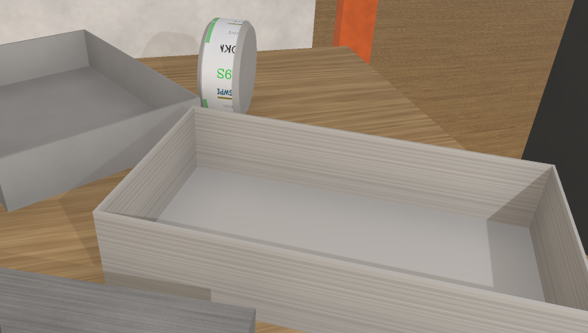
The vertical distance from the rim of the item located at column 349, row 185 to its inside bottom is 2.0 inches.
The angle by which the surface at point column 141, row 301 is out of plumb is 90 degrees.
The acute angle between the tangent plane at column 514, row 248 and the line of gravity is 90 degrees.
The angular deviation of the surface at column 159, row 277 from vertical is 0 degrees.
